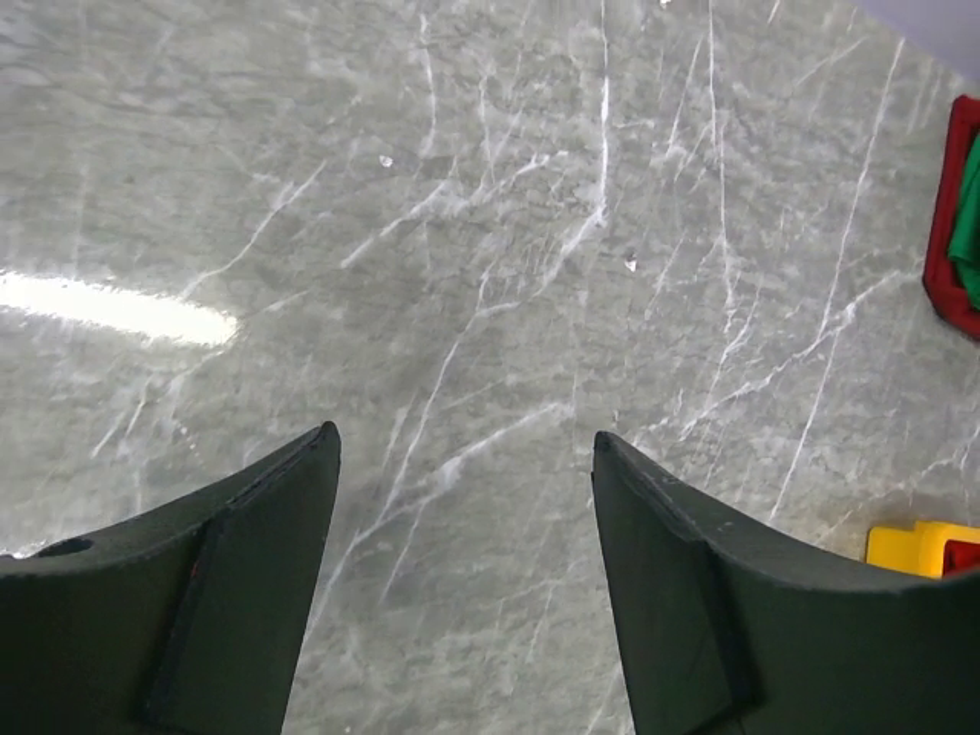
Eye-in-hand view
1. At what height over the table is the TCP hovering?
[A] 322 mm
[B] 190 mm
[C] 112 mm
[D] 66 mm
[B] 190 mm
